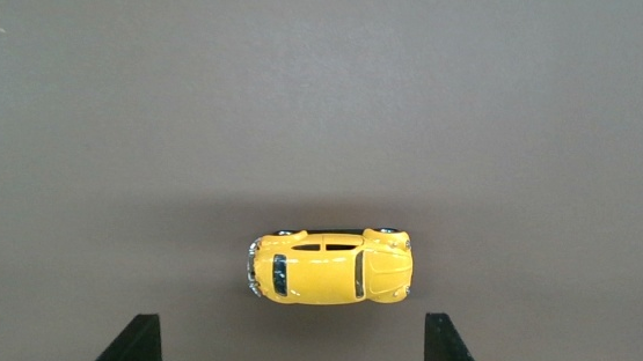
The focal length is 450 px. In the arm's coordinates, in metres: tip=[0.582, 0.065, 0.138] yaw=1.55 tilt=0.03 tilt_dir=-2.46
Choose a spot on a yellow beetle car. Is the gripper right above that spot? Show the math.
Yellow beetle car: pixel (333, 266)
Going straight down, the gripper lands at: (310, 234)
Gap right in the picture ≈ 0.014 m
Gap up in the picture ≈ -0.016 m
Picture right, in the arm's axes = (cos(yaw), sin(yaw)) = (cos(1.55), sin(1.55)) = (0.021, 1.000)
Picture up, in the arm's axes = (-sin(yaw), cos(yaw)) = (-1.000, 0.021)
Move = gap right × picture right + gap up × picture up = 0.014 × (0.021, 1.000) + (-0.016) × (-1.000, 0.021) = (0.016, 0.014) m
New position = tip + move = (0.582, 0.065) + (0.016, 0.014) = (0.598, 0.079) m
Distance to move = √(0.016² + 0.014²) = 0.021 m
Lined up (within 0.02 m)? 0.021 ≥ 0.02, so no
